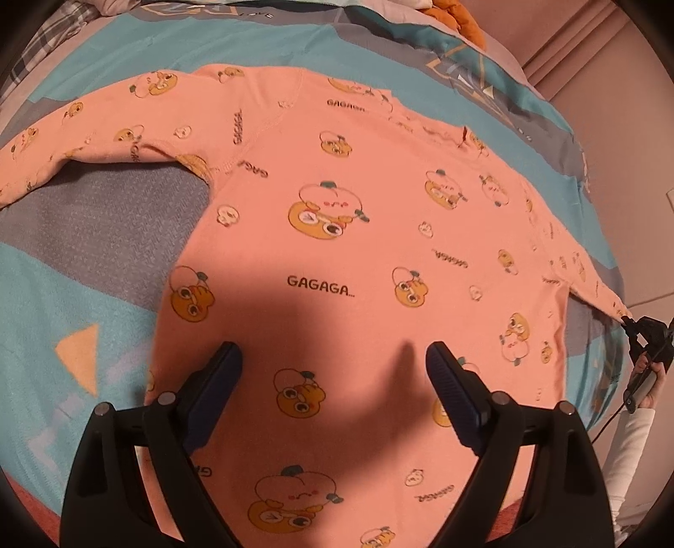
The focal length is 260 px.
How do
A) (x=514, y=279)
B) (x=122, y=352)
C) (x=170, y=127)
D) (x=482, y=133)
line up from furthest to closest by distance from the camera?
(x=482, y=133) → (x=514, y=279) → (x=170, y=127) → (x=122, y=352)

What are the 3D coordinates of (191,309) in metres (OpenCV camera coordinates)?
(-0.066, 0.015, 0.103)

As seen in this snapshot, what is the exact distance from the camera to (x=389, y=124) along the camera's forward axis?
0.20 meters

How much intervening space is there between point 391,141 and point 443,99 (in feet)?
0.67

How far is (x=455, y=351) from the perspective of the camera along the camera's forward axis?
0.15m

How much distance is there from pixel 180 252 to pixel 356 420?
0.12m

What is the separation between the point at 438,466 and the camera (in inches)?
4.70

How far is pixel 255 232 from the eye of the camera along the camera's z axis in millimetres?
129

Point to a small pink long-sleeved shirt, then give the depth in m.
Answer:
(337,236), 0.146 m

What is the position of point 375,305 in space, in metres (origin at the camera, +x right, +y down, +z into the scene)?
(0.020, 0.016, 0.139)

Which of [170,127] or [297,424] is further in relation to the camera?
[170,127]

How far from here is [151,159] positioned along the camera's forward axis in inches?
4.62

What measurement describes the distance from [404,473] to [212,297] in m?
0.14

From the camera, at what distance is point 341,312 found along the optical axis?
0.13m

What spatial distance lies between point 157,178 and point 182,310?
91mm

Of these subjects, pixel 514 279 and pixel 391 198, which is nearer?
pixel 391 198

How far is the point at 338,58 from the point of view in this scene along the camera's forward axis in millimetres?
236

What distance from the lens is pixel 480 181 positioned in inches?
8.82
